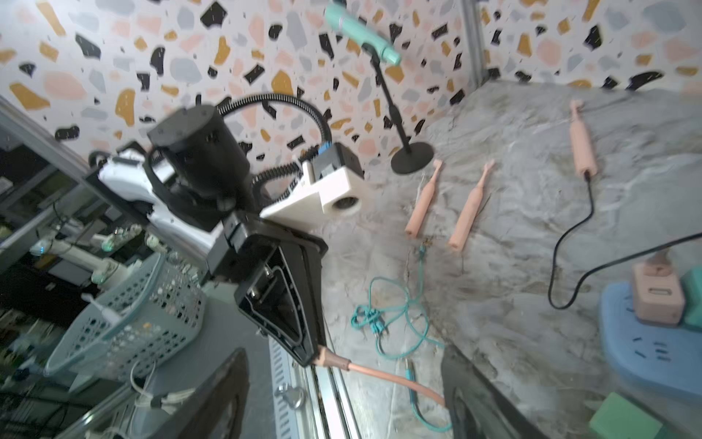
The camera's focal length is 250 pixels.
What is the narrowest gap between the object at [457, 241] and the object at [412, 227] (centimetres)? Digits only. 7.1
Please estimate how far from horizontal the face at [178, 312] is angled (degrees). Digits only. 85
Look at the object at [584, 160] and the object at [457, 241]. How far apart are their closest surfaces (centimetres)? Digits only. 11.7
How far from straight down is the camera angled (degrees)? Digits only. 53
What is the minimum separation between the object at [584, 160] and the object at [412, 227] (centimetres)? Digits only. 22.6
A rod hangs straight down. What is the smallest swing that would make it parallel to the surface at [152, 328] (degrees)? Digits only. 3
